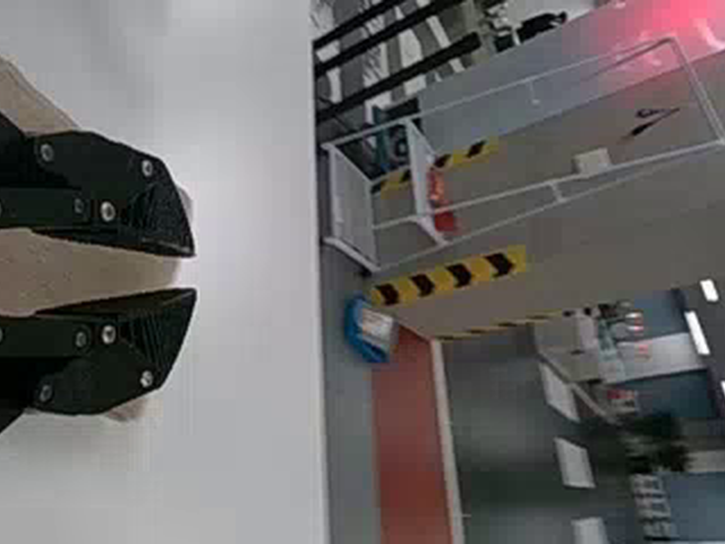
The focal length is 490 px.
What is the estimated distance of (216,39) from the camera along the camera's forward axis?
552mm

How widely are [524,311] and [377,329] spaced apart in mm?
938

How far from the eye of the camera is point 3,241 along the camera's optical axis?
28.1cm

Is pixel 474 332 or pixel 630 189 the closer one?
pixel 630 189

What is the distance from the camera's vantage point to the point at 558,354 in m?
7.297

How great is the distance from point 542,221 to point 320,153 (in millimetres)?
1125

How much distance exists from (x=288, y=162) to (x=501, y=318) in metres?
2.383

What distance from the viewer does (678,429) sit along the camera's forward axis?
10710 mm

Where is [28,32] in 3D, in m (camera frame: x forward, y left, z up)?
(0.350, 0.241, 0.172)

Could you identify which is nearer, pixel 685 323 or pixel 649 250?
pixel 649 250

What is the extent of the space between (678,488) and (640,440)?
3.675 ft

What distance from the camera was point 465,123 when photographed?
2.685 meters

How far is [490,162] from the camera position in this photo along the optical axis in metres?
2.447

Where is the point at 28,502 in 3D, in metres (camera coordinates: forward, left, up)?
(0.273, 0.187, -0.129)

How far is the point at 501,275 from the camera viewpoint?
89.60 inches

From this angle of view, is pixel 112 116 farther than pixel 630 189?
No

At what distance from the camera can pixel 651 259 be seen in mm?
2234

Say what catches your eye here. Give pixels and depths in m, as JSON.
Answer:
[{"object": "towel", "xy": [66, 273], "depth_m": 0.305}]
